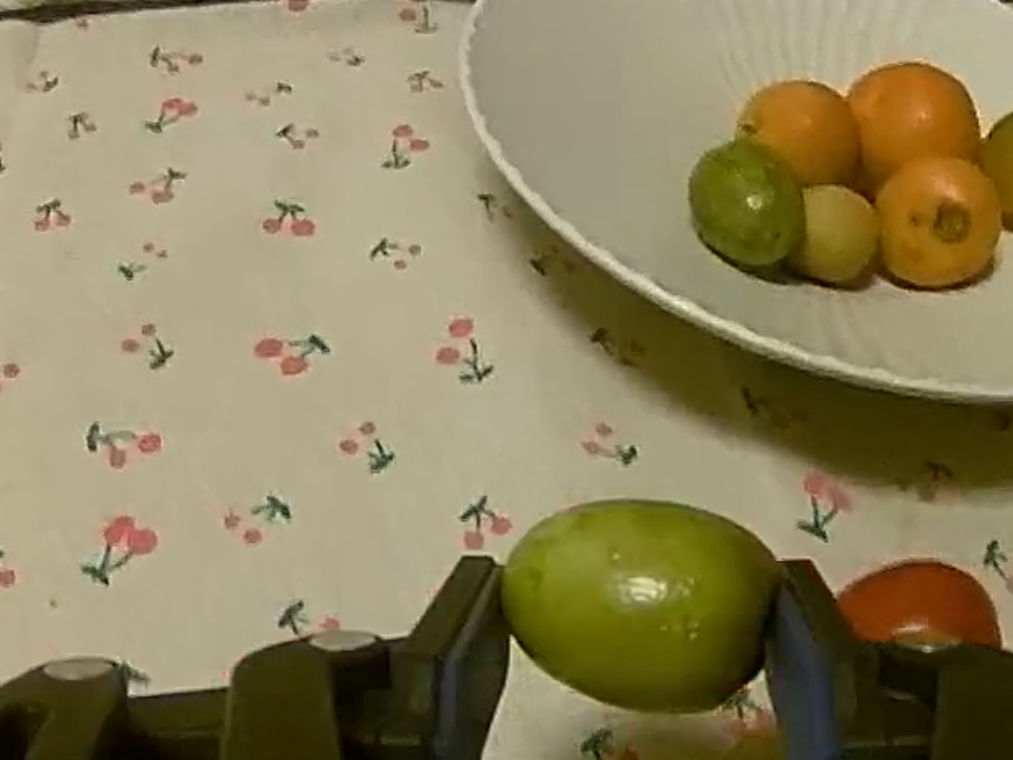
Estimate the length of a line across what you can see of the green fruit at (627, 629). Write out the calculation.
Actual size ≈ 2.5 cm
Opposite edges: (610, 705), (658, 501)
Size in the image = √((658 - 610)² + (705 - 501)²) = 210 px
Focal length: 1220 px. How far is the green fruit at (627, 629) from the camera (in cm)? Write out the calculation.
Distance from the camera = focal length · actual size / size in the image = 1220 · 2.5 / 210 = 14.5 cm
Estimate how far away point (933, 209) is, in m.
0.310
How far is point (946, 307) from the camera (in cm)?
31.3
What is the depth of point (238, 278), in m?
0.300
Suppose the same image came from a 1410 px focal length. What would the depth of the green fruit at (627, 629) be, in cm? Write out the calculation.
Distance from the camera = focal length · actual size / size in the image = 1410 · 2.5 / 210 = 16.8 cm
